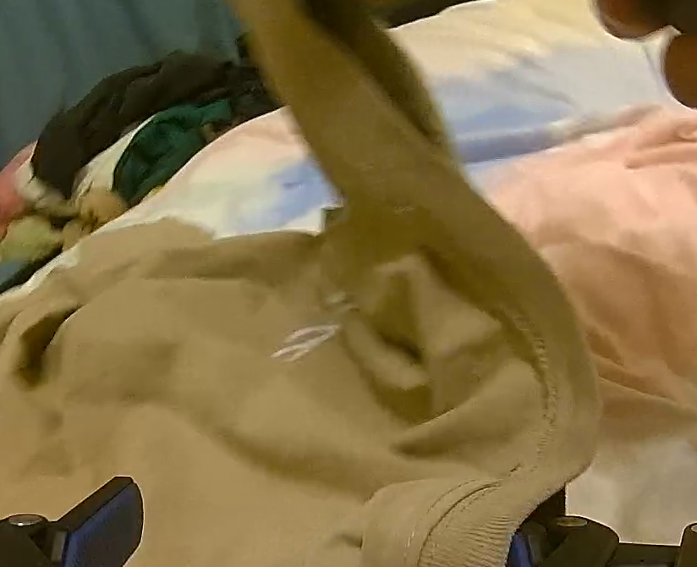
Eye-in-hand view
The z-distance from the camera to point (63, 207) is 1.16 meters.
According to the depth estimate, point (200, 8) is 1.53 meters from the camera.
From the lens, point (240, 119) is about 1.26 meters away.
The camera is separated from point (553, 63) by 0.47 meters.
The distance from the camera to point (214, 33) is 1.57 meters.
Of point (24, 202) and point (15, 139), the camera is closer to point (24, 202).
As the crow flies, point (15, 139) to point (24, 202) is 0.30 meters.
